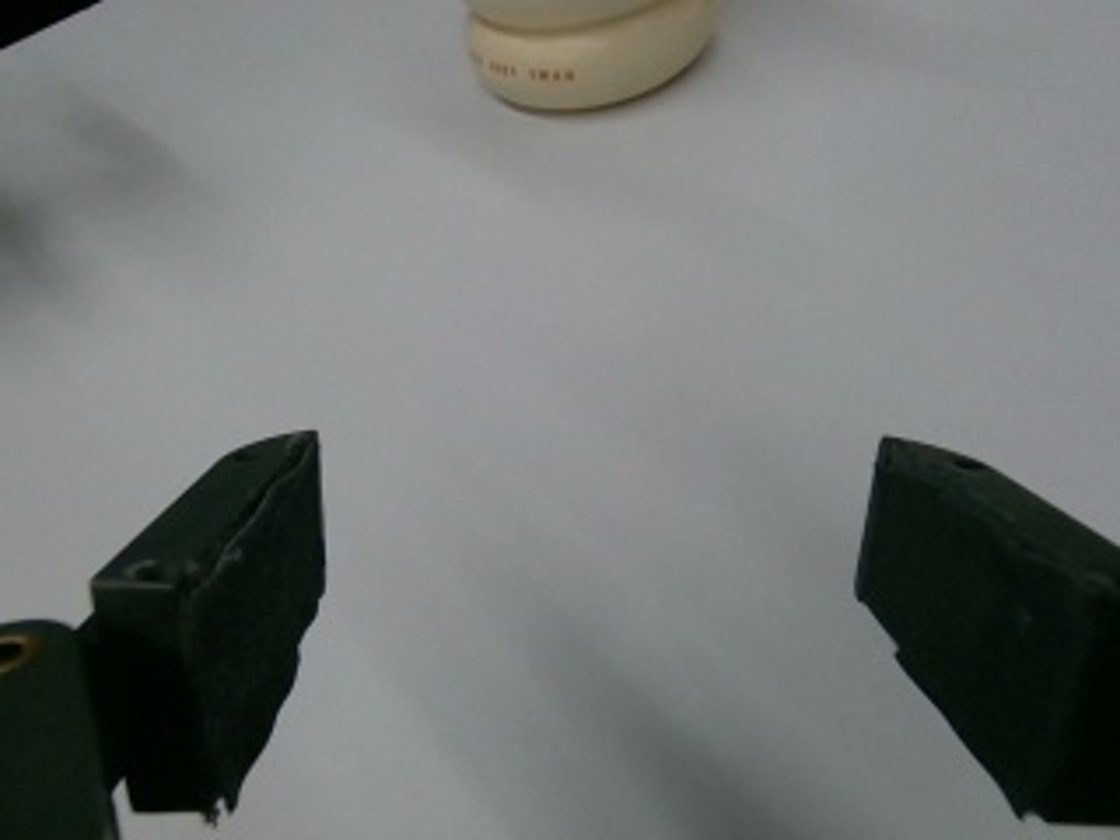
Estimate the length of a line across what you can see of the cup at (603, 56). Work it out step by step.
True span: about 8.8 cm
Opposite edges: (470, 56), (698, 56)
Span in the image = 698 - 470 = 228 px
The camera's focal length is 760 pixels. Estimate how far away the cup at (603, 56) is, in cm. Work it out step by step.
Distance = focal length * true span / span in the image = 760 * 8.8 / 228 = 29.3 cm
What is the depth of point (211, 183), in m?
0.330
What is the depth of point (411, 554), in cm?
19.2
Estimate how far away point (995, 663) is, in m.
0.074
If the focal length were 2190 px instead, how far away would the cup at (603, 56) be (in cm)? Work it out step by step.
Distance = focal length * true span / span in the image = 2190 * 8.8 / 228 = 84.5 cm
